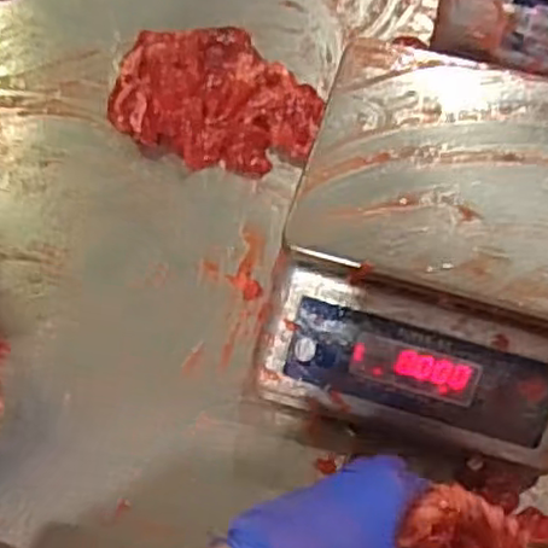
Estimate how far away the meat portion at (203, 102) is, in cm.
68.0
